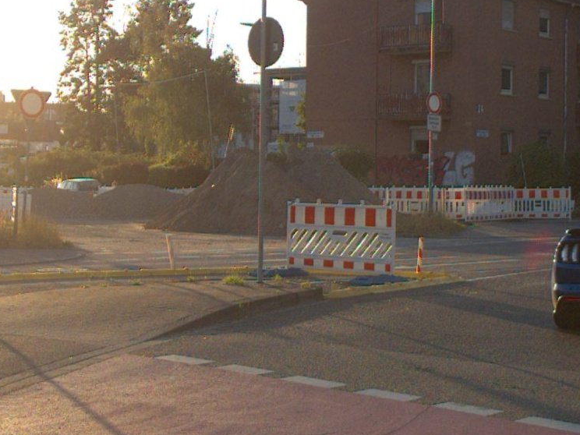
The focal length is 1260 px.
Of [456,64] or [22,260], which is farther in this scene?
[456,64]

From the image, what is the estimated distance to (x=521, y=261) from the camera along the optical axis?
23.0 m

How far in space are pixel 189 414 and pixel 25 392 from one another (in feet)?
4.40

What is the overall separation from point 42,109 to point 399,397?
18251mm

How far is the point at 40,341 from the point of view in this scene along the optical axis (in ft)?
37.6

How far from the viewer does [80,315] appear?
12800 mm

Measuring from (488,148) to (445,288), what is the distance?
124 ft

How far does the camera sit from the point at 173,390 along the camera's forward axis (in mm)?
9062

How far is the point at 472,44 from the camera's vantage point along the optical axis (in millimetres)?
53733

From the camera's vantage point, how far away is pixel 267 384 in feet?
30.5

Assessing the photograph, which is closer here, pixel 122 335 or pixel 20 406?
pixel 20 406

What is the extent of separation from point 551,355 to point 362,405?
9.67 feet

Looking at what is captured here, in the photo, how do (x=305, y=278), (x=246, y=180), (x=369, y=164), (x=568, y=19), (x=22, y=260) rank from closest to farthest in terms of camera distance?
(x=305, y=278) → (x=22, y=260) → (x=246, y=180) → (x=369, y=164) → (x=568, y=19)

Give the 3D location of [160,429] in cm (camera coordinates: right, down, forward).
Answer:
(-77, 121, 763)

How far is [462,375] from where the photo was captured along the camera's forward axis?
996cm

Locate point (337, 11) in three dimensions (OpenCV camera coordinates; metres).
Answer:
(2.20, -9.14, 58.21)

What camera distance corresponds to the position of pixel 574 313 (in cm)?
1173

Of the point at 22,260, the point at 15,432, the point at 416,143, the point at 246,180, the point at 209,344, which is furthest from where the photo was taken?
the point at 416,143

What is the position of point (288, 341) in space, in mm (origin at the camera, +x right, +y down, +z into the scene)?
(-12, 1090, 11699)

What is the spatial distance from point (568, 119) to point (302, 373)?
52131 mm

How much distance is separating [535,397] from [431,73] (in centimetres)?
5071

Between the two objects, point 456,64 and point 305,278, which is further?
point 456,64

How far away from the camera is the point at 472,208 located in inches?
1503
